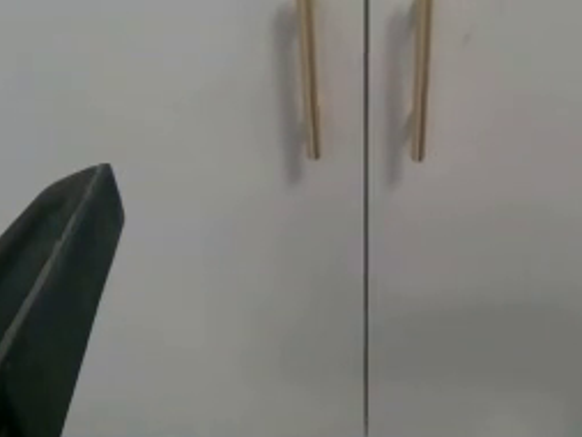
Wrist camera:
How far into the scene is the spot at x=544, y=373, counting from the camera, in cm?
75.8 cm
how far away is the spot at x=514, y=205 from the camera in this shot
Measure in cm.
61.2 cm
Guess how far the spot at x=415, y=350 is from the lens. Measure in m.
0.750 m
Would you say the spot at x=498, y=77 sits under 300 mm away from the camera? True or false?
false
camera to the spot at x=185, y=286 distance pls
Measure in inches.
28.1 in
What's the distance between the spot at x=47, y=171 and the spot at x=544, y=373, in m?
0.522 m
